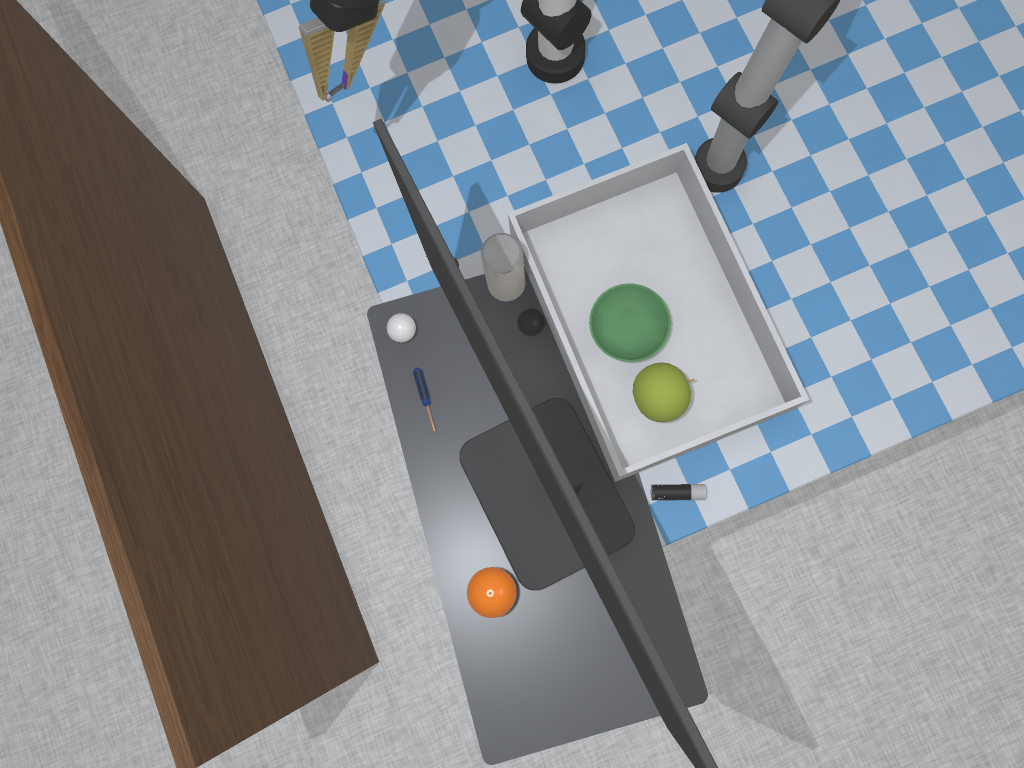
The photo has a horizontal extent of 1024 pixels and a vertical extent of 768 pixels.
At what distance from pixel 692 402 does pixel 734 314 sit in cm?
13.7

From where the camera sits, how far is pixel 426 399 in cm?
122.2

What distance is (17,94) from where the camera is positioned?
1270 mm

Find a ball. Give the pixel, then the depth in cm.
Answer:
[531,322], 120.9 cm

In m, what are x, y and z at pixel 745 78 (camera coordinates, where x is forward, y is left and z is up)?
(1.049, -0.272, 0.356)

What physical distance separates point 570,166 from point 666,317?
0.267m

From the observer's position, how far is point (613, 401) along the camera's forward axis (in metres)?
1.220

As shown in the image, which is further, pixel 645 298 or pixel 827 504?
pixel 827 504

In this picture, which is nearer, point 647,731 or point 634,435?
point 634,435

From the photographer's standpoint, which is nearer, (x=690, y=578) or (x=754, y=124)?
(x=754, y=124)

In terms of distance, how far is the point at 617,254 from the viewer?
1260 mm

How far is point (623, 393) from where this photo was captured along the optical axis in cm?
122.2

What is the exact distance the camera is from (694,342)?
1231 mm

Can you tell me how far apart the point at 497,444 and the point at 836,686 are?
1.173 m

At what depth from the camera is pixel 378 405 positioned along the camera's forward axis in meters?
2.101

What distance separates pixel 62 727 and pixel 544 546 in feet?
4.676

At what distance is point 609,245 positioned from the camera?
126.4 centimetres

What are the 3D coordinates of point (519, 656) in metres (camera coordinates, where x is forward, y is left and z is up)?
(1.163, -0.010, -0.353)
